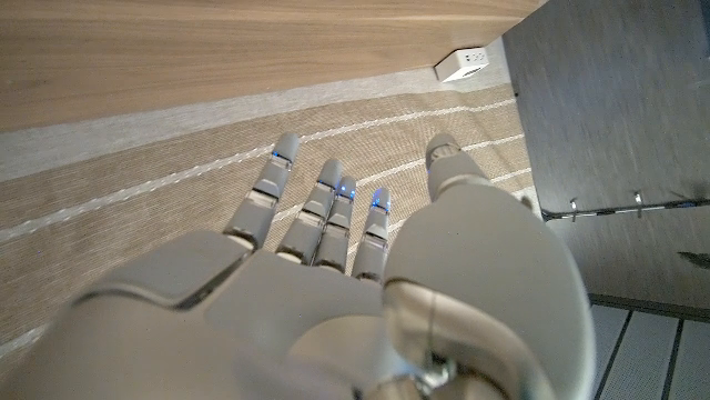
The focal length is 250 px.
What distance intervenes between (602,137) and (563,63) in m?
0.488

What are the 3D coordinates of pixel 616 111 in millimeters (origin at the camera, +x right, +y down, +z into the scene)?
(1495, -522, 1435)

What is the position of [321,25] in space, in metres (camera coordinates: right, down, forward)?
(-0.052, -0.230, 0.335)

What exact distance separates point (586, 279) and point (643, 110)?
1.155 m

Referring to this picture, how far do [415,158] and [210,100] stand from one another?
43.5 cm

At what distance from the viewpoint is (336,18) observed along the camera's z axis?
335mm

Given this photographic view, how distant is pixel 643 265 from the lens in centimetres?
158.3

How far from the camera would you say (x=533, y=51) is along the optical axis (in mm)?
1650

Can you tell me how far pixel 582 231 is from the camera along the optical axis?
1792 millimetres

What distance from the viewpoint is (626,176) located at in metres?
1.501

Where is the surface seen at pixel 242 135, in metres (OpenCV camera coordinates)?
(-0.198, -0.115, 0.417)

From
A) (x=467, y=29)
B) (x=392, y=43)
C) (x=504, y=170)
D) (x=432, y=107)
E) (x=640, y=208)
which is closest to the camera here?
(x=392, y=43)

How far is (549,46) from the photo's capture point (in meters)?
1.568

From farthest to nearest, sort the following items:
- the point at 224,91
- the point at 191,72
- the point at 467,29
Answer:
the point at 467,29 > the point at 224,91 > the point at 191,72

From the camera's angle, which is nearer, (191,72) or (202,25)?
(202,25)

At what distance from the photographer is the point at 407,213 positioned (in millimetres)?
573

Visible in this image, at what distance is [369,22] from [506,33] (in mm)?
1913

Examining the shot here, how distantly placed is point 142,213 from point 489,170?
0.822 metres

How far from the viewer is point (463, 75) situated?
27.81 inches

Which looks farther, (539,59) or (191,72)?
(539,59)

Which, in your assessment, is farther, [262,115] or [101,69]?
[262,115]

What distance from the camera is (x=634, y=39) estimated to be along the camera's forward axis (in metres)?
1.285

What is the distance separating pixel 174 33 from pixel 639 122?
2.102 metres
